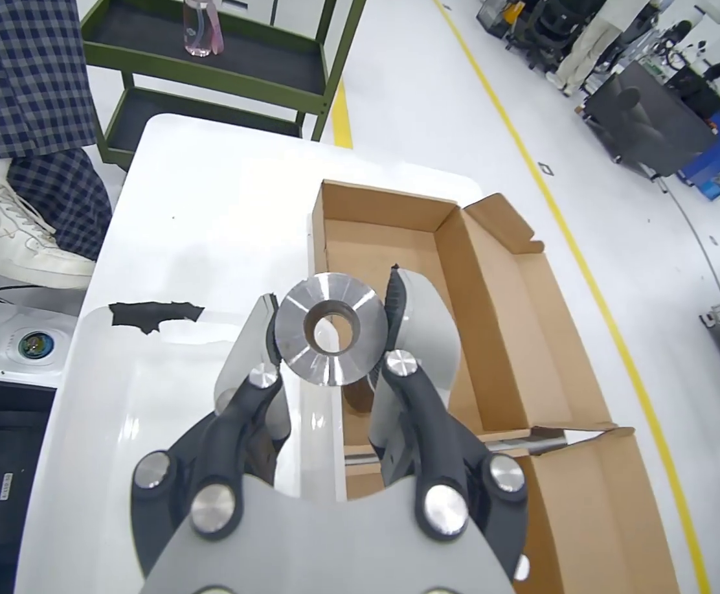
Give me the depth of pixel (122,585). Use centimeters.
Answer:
Approximately 21.9 centimeters.
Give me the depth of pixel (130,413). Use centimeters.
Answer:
Approximately 27.3 centimeters.
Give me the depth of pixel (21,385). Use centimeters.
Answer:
Approximately 42.4 centimeters.
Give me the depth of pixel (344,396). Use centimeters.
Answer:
Approximately 34.7 centimeters.
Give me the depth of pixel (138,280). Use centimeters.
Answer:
Approximately 32.9 centimeters.
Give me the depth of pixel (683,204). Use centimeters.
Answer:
Approximately 272.0 centimeters.
